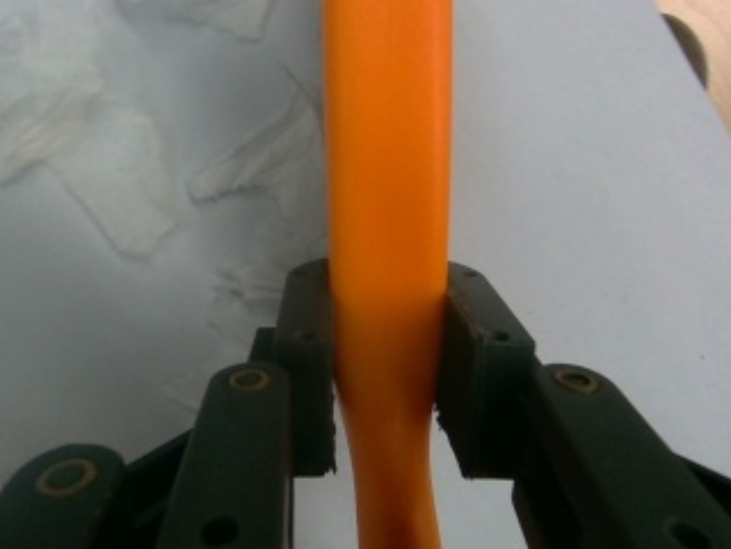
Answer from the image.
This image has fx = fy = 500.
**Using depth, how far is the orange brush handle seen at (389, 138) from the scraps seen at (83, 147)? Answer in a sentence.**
The straight-line distance between the orange brush handle seen at (389, 138) and the scraps seen at (83, 147) is 93 millimetres.

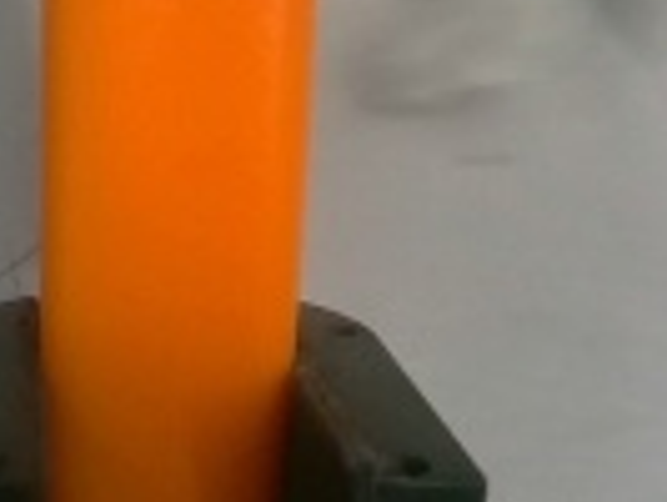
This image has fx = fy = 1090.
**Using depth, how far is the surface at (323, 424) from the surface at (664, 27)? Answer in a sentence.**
The straight-line distance between the surface at (323, 424) and the surface at (664, 27) is 154 millimetres.

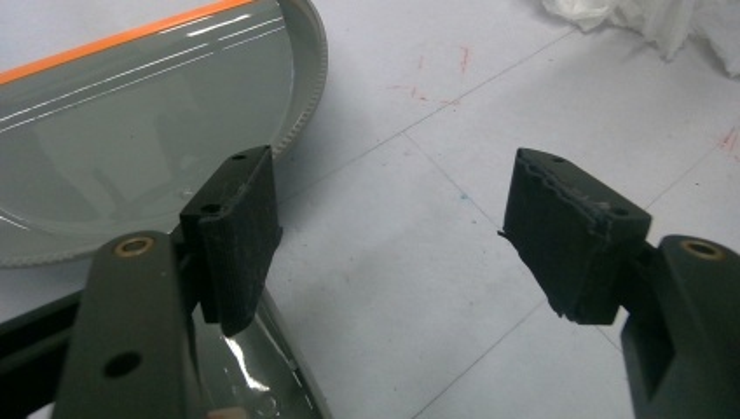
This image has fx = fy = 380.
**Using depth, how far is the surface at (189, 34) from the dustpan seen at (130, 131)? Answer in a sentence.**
The straight-line distance between the surface at (189, 34) and the dustpan seen at (130, 131) is 67 millimetres.

